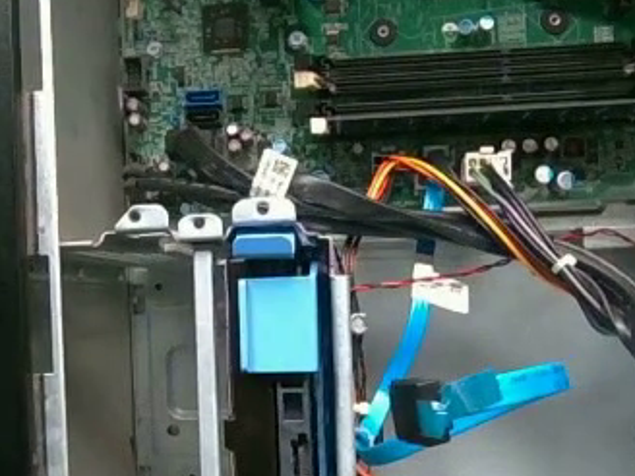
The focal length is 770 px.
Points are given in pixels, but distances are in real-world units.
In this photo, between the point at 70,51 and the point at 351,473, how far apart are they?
0.603ft

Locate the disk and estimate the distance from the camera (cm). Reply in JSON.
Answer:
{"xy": [279, 413], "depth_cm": 21.3}

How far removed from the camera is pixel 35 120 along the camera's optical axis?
204 millimetres

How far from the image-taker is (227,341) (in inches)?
8.56

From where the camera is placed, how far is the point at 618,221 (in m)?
0.356

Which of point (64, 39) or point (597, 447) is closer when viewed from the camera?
point (64, 39)

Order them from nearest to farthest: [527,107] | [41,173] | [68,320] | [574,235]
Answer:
[41,173]
[68,320]
[527,107]
[574,235]

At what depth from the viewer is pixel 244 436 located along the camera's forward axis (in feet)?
0.697

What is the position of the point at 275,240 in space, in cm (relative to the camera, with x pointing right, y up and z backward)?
(-1.1, -0.1, -20.6)

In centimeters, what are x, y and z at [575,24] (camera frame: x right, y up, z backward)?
(11.2, 9.3, -35.5)

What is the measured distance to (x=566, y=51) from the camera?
1.141ft

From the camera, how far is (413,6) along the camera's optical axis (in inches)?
14.08

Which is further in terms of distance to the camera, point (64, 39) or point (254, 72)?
point (254, 72)

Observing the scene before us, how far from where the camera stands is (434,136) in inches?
13.63

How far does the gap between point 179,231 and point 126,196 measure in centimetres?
13.9

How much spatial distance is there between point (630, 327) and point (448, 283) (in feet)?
0.219

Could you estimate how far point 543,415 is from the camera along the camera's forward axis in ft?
1.189
